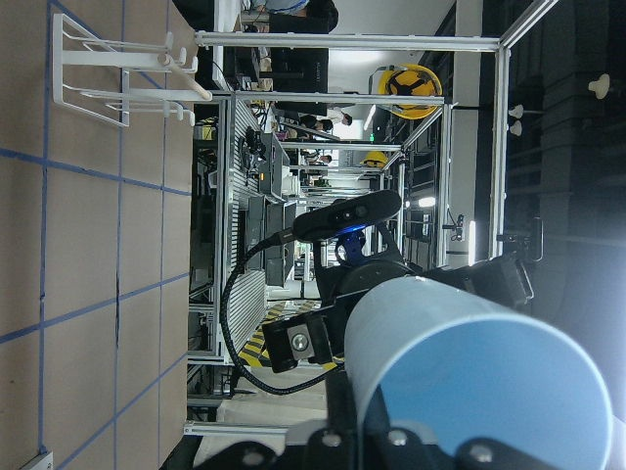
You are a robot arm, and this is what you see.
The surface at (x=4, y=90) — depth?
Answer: It's about 57.2 cm away.
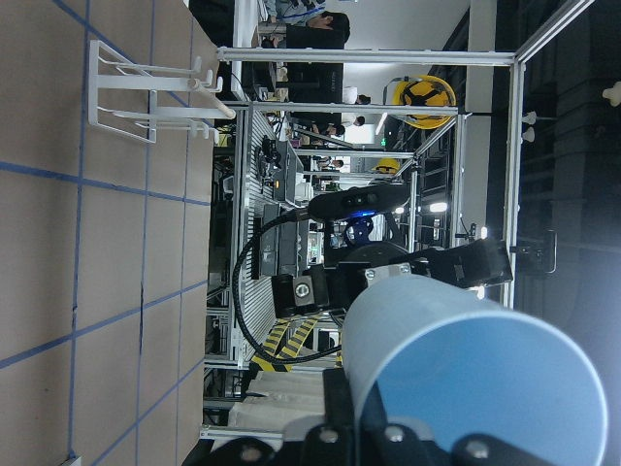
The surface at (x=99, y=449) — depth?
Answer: It's about 78.8 cm away.
